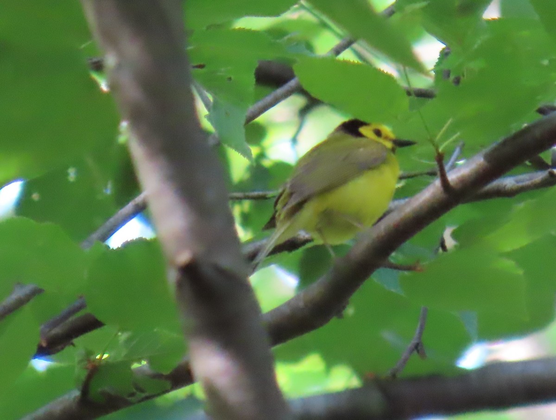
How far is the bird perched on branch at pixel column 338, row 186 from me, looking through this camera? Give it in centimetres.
Looking through the camera, the bird perched on branch at pixel column 338, row 186 is about 68.8 cm away.
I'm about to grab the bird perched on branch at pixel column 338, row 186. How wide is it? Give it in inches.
The real-world width of the bird perched on branch at pixel column 338, row 186 is close to 2.4 in.
